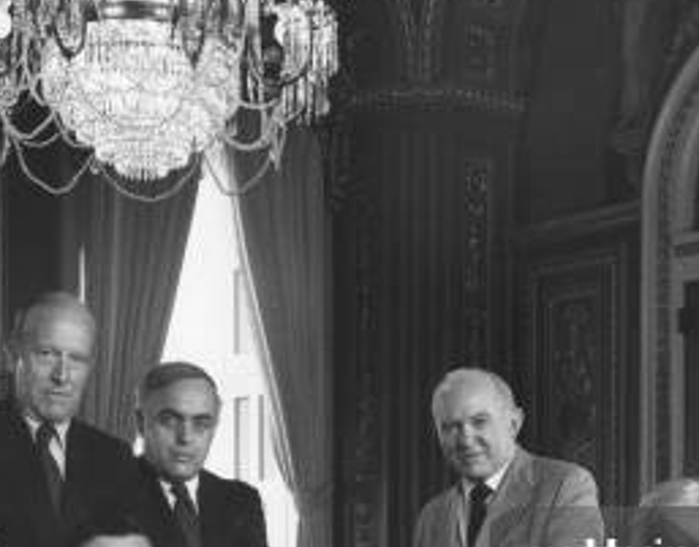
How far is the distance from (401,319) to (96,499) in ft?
15.5

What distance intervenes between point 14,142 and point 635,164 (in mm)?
3053

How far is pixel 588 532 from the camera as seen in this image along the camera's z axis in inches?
158

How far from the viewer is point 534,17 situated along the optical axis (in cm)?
909

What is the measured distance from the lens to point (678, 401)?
8182 millimetres

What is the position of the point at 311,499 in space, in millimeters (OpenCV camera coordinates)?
(-200, 1185, 8773)

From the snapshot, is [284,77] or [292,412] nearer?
[284,77]

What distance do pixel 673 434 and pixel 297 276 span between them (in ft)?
6.95

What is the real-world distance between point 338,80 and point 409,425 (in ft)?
6.12

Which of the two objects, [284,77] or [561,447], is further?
[561,447]

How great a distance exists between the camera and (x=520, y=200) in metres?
9.08

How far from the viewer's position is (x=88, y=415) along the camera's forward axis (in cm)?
817

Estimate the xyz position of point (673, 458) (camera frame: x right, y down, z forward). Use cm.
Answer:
(158, 90, 816)

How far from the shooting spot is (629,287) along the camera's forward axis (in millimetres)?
8456

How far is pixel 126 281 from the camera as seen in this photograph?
827cm

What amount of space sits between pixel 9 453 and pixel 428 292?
4.83m

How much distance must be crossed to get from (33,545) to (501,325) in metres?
5.20

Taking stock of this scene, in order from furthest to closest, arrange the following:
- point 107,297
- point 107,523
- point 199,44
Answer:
point 107,297 > point 199,44 > point 107,523

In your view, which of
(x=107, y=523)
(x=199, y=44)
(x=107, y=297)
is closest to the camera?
(x=107, y=523)

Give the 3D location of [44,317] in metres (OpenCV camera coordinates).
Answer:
(-0.71, 0.10, 3.93)

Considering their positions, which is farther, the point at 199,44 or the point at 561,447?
the point at 561,447

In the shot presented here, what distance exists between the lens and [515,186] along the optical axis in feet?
29.9

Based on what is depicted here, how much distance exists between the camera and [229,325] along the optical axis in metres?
9.18
